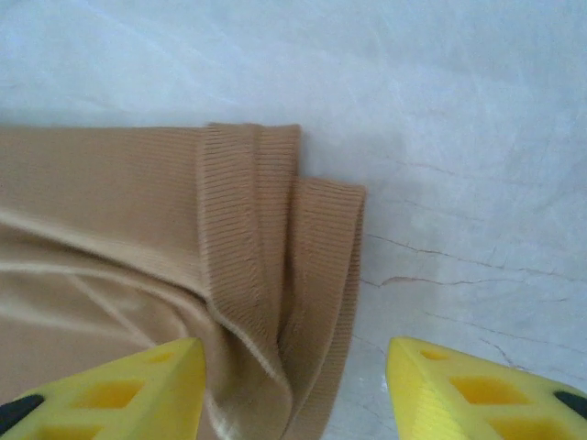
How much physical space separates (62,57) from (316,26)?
9.5cm

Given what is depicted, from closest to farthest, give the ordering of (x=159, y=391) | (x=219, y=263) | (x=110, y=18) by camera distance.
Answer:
(x=159, y=391) < (x=219, y=263) < (x=110, y=18)

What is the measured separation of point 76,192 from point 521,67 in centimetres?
14.6

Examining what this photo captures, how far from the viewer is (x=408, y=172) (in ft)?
0.383

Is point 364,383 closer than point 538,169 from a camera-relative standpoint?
No

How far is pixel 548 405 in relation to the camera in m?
0.059

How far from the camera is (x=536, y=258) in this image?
11.3 centimetres

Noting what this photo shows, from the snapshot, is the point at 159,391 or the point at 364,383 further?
the point at 364,383

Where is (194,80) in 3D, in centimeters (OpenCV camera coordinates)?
(-3.3, -4.9, 12.5)

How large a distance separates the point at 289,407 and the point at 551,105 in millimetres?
123

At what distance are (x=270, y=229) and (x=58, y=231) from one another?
72 millimetres

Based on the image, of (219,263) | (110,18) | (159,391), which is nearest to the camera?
(159,391)

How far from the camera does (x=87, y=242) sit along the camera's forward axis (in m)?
0.119

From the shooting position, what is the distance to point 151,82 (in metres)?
0.128

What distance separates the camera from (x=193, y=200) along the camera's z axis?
0.116 m

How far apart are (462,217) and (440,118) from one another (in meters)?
0.032

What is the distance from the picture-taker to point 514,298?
0.381 ft

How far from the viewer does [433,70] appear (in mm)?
111

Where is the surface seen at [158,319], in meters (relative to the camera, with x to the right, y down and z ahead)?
(-0.049, 0.036, 0.133)

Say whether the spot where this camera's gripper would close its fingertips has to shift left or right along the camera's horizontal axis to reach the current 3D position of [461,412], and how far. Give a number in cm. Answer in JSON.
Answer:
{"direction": "right", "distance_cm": 2.6}

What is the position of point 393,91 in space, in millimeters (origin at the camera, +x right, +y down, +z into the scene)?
(33, -41, 114)

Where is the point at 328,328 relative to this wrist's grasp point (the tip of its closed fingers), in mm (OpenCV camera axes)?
(11, -1, 22)

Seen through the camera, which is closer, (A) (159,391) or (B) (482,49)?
(A) (159,391)

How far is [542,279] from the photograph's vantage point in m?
0.114

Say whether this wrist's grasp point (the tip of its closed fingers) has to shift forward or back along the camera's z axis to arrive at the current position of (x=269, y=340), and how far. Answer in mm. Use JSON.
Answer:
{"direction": "forward", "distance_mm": 20}

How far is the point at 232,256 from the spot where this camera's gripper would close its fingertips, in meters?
0.034

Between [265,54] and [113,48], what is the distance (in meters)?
0.057
